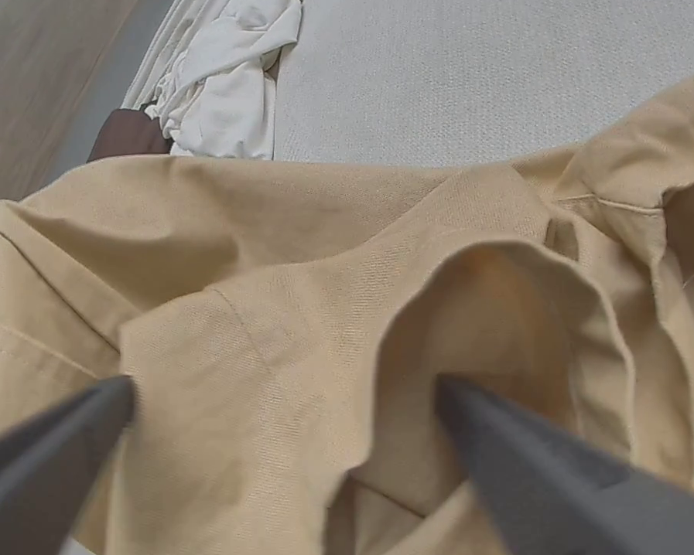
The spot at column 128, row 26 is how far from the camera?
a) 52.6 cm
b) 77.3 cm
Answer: b
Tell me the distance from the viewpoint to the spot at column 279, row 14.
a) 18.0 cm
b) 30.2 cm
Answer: b
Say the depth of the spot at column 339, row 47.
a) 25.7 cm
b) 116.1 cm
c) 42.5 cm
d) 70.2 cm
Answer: a
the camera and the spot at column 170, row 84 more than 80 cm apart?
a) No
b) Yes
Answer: a
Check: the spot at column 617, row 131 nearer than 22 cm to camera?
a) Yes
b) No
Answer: a
